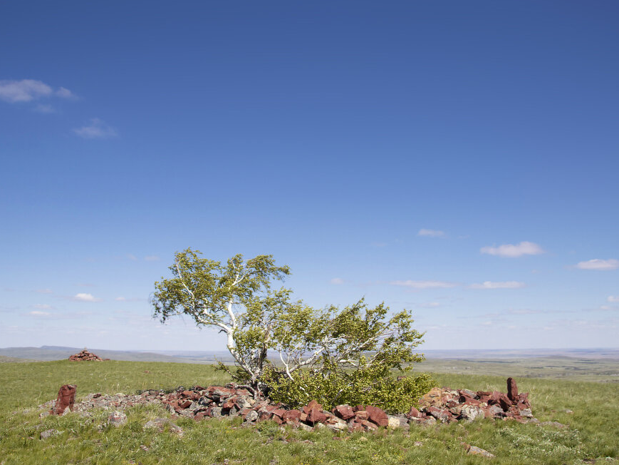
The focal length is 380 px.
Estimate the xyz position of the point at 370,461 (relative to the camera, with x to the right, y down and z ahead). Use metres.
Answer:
(2.19, 8.35, 13.63)

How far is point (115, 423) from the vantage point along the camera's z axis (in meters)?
17.1

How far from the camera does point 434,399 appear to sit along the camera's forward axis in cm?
2229

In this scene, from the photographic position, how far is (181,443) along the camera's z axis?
15.1 metres

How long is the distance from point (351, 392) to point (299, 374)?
311cm

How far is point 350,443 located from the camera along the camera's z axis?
50.3ft

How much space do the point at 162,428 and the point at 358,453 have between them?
29.2 ft

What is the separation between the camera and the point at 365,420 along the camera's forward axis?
1801 centimetres

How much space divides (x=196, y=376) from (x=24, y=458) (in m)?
28.5

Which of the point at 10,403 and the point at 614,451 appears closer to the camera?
the point at 614,451

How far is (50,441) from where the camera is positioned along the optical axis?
50.1 feet

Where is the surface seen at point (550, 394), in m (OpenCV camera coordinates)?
(17.88, 12.13, 27.96)

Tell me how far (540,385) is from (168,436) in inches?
1281

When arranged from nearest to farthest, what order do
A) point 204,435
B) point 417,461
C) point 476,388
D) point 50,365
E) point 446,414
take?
point 417,461 → point 204,435 → point 446,414 → point 476,388 → point 50,365

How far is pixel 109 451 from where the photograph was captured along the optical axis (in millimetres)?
14167

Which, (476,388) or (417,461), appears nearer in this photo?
(417,461)

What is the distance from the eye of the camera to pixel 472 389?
3166 cm

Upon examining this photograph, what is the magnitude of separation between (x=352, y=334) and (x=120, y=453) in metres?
13.1

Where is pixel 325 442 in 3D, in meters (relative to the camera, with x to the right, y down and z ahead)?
(0.68, 8.72, 15.54)

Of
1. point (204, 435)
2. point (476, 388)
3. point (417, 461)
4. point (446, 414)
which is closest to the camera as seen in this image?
point (417, 461)

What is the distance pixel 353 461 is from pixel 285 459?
2.46 metres

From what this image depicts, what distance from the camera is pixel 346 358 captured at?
75.4 ft

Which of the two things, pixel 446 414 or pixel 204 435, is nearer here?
pixel 204 435
